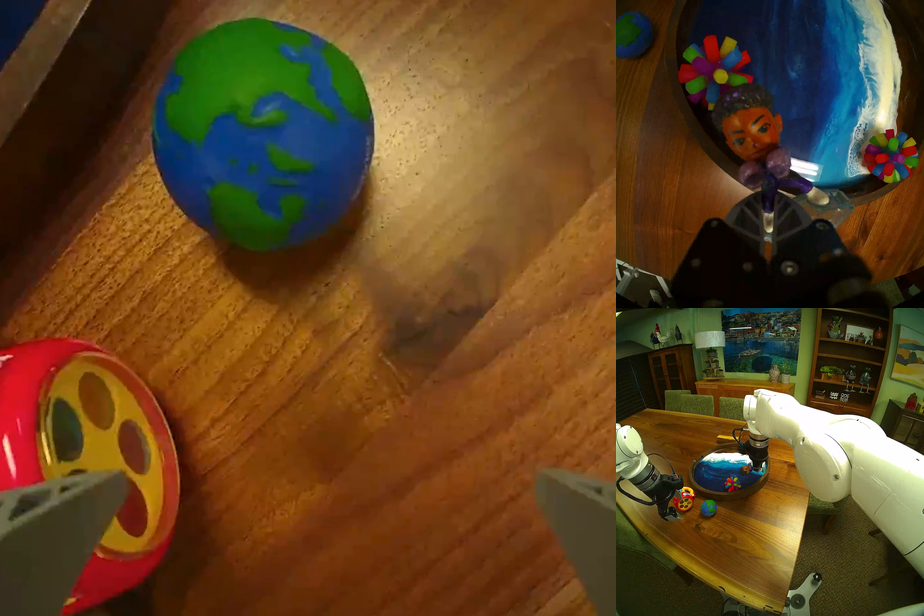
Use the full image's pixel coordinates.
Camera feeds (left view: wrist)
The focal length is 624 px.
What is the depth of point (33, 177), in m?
0.203
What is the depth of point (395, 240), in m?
0.212
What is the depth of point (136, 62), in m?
0.216
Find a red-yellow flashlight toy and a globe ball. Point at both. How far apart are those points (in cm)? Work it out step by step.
Red-yellow flashlight toy: pixel (16, 455), depth ≈ 14.3 cm
Globe ball: pixel (263, 135), depth ≈ 15.2 cm
Difference across the image ≈ 9.7 cm
Depth difference = 15.2 − 14.3 = 0.9 cm
Distance = √(difference across the image² + depth difference²) = √(9.7² + 0.9²) = 9.7 cm
